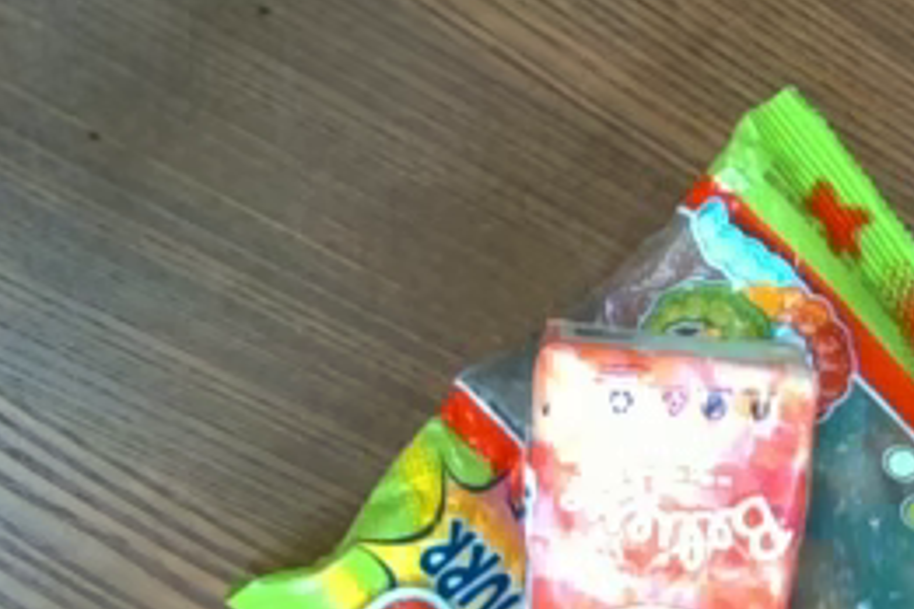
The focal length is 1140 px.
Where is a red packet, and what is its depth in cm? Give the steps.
Location: (670, 453)
Opposite edges: (529, 513), (797, 537)
Apparent size = sqrt((797 - 529)^2 + (537 - 513)^2) = 269 px
True size ≈ 5.1 cm
Distance from the camera = focal length * true size / apparent size = 1140 * 5.1 / 269 = 21.6 cm
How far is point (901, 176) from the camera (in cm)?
26.2
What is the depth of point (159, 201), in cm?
25.0
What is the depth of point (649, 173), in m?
0.26
